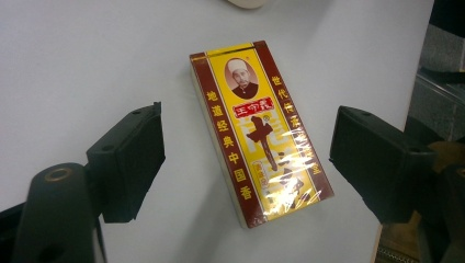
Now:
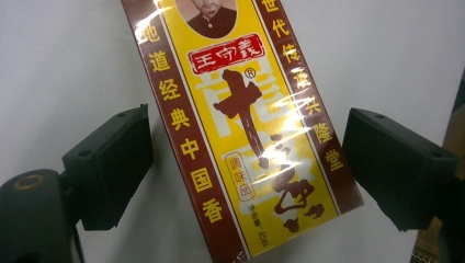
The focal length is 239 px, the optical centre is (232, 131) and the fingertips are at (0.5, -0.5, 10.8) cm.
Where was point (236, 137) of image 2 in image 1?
[258, 152]
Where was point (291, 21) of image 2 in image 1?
[289, 90]
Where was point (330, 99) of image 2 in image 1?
[315, 135]
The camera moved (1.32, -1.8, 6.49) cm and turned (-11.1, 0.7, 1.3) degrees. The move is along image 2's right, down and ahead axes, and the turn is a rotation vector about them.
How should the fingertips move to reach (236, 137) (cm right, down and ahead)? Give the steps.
In image 1: (258, 152)
Lens distortion: small
With the camera's turn undone = (258, 152) rotated by (11.1, -0.7, -1.3) degrees = (255, 105)
Shift in y = 105 - 137 = -32 px
Pixels from centre = 105 - 131 = -26 px
Depth = (focal length × move down - pixels from centre × move ahead) / shift = (239 × (-1.8) - (-26) × 6.49) / (-32) = (-430.2 - (-168.74)) / (-32) = -261.46 / (-32) = 8.2 cm
Right of the camera = (x - centre x) × depth / focal length = (236 - 232) × 8.2 / 239 = 0.1 cm
Down from the camera = (y - centre y) × depth / focal length = (137 - 131) × 8.2 / 239 = 0.2 cm
Offset = (right, down, depth) - fingertips = (0.1, 0.2, 8.2) - (0.5, -0.5, 10.8) = (-0.4, 0.7, -2.6) cm
Between the fingers? maybe
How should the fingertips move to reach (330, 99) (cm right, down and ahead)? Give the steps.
In image 1: (315, 135)
Lens distortion: small
With the camera's turn undone = (315, 135) rotated by (11.1, -0.7, -1.3) degrees = (313, 86)
Shift in x = 313 - 330 = -17 px
Pixels from centre = 313 - 232 = 81 px
Depth = (focal length × move right - pixels from centre × move ahead) / shift = (239 × 1.32 - 81 × 6.49) / (-17) = (315.48 - 525.69) / (-17) = -210.21 / (-17) = 12.4 cm
Right of the camera = (x - centre x) × depth / focal length = (330 - 232) × 12.4 / 239 = 5.1 cm
Down from the camera = (y - centre y) × depth / focal length = (99 - 131) × 12.4 / 239 = -1.7 cm
Offset = (right, down, depth) - fingertips = (5.1, -1.7, 12.4) - (0.5, -0.5, 10.8) = (4.6, -1.2, 1.6) cm
Between the fingers? no
